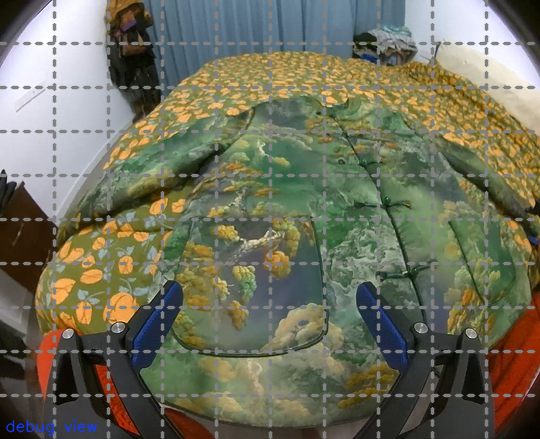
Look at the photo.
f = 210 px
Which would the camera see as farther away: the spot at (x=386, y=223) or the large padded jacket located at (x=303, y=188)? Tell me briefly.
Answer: The large padded jacket located at (x=303, y=188), by depth.
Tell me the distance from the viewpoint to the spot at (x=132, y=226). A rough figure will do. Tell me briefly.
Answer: 27 centimetres from the camera.
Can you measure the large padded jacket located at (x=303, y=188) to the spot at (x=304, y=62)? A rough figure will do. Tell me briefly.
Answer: Looks like 115 centimetres.
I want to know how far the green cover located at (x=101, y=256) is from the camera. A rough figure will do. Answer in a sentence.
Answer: It's roughly 23 centimetres from the lens.
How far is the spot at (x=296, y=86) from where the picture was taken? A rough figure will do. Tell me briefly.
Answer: 61 centimetres or so.
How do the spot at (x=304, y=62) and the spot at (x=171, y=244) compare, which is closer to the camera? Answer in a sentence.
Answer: The nearer one is the spot at (x=171, y=244).
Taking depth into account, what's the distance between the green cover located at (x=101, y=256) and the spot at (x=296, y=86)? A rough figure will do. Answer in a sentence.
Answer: I get 74 centimetres.
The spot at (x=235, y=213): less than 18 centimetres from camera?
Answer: No
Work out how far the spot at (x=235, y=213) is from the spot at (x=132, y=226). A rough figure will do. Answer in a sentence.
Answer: I get 18 centimetres.
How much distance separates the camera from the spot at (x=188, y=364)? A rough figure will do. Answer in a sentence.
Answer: I'd say 13 centimetres.
